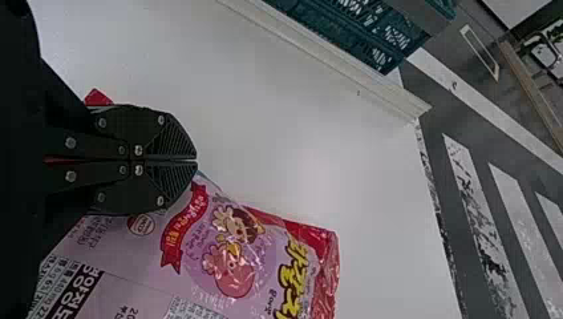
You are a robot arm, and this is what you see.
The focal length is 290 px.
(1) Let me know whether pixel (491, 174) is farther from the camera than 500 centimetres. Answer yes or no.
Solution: no
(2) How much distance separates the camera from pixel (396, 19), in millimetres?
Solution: 425 millimetres
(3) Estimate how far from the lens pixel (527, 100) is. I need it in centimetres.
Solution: 560.5 centimetres
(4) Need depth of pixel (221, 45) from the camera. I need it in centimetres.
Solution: 35.4 centimetres
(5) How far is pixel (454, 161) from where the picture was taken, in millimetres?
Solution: 2415 millimetres
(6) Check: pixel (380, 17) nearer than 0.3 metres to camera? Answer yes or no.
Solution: no
